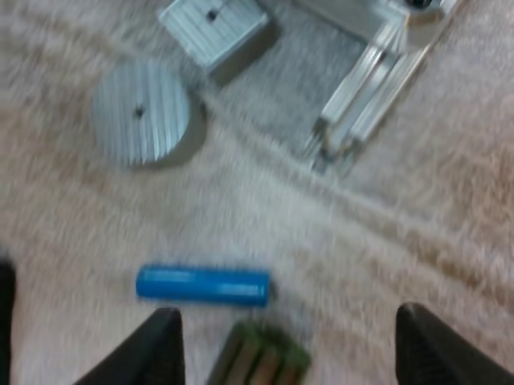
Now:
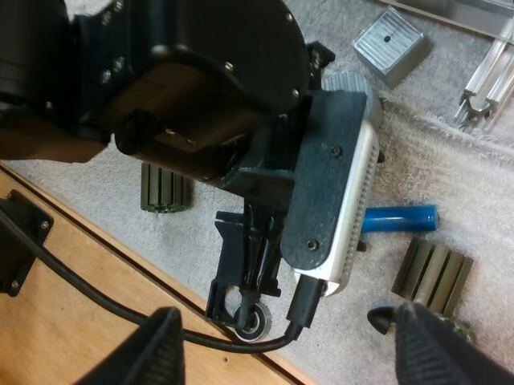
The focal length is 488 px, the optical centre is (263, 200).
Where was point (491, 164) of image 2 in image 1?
[346, 218]
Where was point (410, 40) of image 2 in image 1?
[247, 24]
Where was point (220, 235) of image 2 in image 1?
out of view
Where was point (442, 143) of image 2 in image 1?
[283, 181]
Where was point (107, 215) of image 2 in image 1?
out of view
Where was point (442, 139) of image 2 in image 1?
[284, 175]
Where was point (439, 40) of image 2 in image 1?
[290, 25]
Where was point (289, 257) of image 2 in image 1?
out of view
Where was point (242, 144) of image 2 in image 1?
out of view
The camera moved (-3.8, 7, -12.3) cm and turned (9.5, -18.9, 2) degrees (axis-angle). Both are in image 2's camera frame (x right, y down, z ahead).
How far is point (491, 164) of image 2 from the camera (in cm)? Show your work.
Match in image 1: (346, 218)
Lens distortion: small
With the camera's turn undone = (346, 218) rotated by (-9.5, 18.9, -2) degrees = (535, 302)
Shift in y = 302 - 164 = 138 px
Pixels from centre = 302 - 200 = 102 px
Depth = (focal length * move down - pixels from centre * move ahead) / shift = (488 * 7 - 102 * (-12.3)) / 138 = (3416 - (-1254.6)) / 138 = 4670.6 / 138 = 33.8 cm
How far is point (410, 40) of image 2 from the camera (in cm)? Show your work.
Match in image 1: (247, 24)
Lens distortion: small
With the camera's turn undone = (247, 24) rotated by (-9.5, 18.9, -2) degrees = (405, 104)
Shift in y = 104 - 40 = 64 px
Pixels from centre = 104 - 200 = -96 px
Depth = (focal length * move down - pixels from centre * move ahead) / shift = (488 * 7 - (-96) * (-12.3)) / 64 = (3416 - 1180.8) / 64 = 2235.2 / 64 = 34.9 cm
